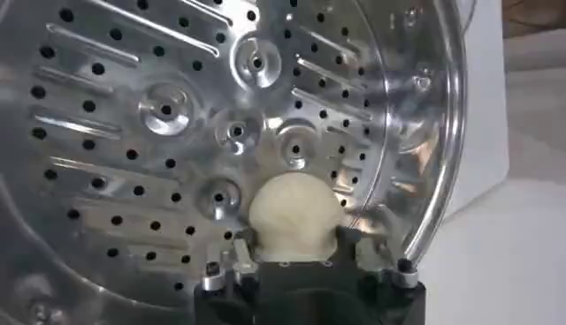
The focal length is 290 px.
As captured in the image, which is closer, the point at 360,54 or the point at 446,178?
the point at 446,178

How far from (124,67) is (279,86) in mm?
104

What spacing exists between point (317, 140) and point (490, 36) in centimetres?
49.1

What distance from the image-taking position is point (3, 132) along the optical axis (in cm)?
16.0

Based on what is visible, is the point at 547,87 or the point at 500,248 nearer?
the point at 500,248

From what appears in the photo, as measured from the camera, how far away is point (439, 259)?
483mm

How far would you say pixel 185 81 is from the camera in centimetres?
19.2

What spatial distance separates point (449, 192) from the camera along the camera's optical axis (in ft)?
0.691

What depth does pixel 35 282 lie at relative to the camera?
164 mm

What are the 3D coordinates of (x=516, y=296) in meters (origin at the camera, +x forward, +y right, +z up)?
(0.388, 0.316, -0.176)

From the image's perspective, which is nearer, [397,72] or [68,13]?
[68,13]

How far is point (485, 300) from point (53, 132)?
1.690 feet

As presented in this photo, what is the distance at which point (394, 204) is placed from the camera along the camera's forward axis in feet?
0.789

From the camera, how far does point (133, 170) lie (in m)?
0.193

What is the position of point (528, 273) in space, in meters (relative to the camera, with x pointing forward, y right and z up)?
(0.411, 0.352, -0.154)

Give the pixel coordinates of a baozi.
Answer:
[294, 215]

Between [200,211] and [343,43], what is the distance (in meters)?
0.175

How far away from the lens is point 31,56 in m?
0.158
